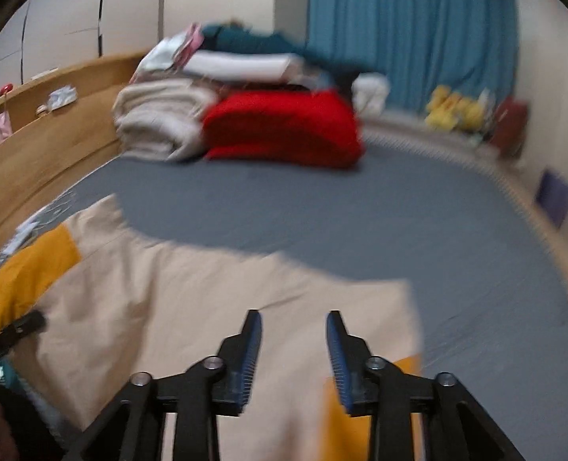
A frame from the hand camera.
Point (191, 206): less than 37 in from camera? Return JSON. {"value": true}
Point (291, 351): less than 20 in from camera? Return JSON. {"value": true}
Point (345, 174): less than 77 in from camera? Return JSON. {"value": true}
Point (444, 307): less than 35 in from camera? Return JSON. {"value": true}
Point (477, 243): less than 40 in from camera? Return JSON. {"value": true}
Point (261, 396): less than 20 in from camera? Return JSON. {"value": true}
